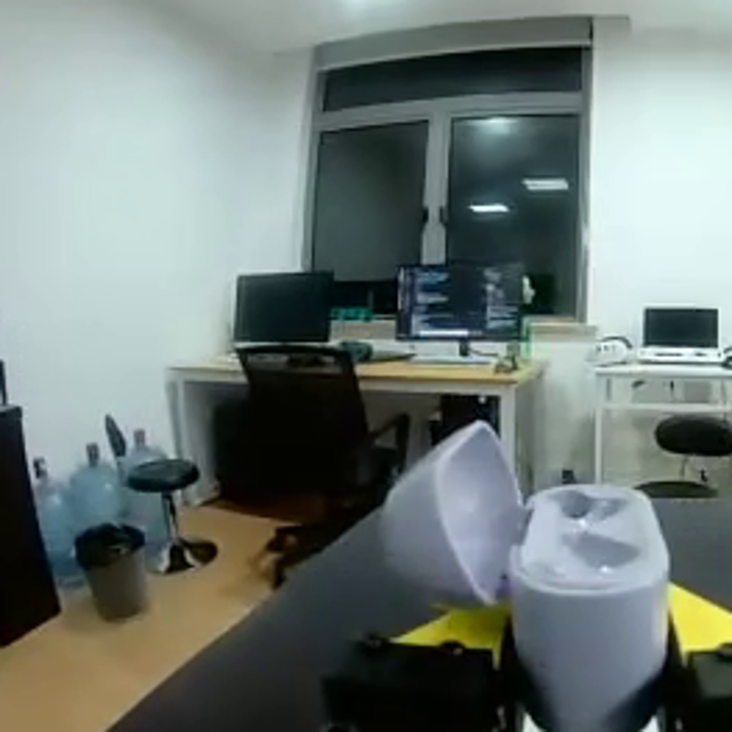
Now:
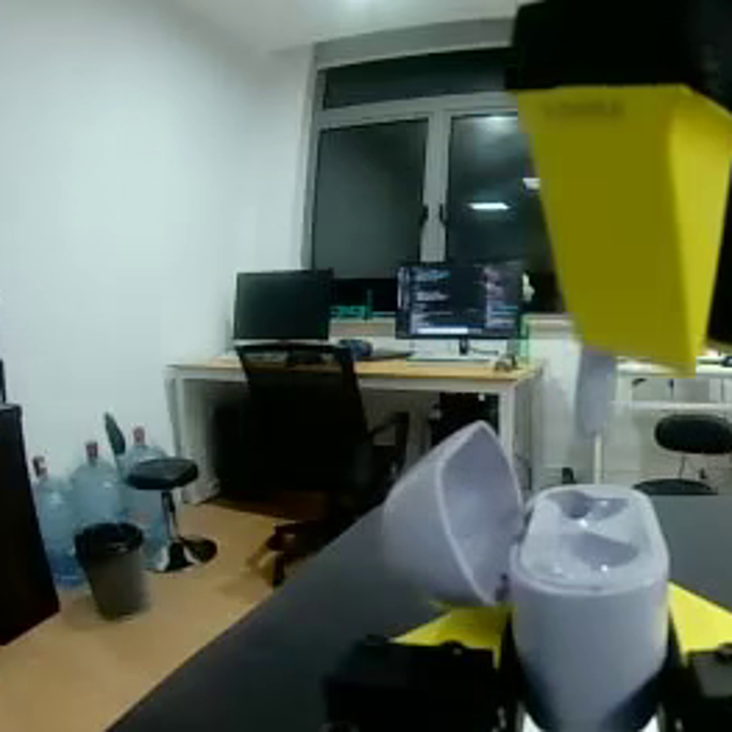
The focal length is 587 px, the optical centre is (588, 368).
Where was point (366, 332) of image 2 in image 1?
[366, 334]
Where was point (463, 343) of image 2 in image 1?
[463, 345]
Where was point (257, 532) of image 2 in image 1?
[258, 534]
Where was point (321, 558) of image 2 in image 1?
[321, 559]
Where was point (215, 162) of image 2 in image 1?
[215, 165]
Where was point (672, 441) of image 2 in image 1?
[672, 442]
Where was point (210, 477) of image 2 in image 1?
[210, 479]
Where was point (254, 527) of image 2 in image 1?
[255, 529]
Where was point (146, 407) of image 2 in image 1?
[146, 409]
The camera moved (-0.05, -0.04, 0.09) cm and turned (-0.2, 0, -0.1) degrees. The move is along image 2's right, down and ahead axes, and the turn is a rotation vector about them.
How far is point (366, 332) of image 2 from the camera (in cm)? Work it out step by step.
Same point in image 1: (366, 334)
Lens distortion: too large to triangulate
Estimated depth ≈ 276.9 cm
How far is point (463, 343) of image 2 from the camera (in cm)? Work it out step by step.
Same point in image 1: (463, 345)
Lens distortion: small
With the camera's turn undone = (463, 345) rotated by (0.2, 0, 0.1) degrees = (463, 343)
Parallax in x = 463 − 463 = 0 px, too small to triangulate
Estimated depth ≈ 255.4 cm
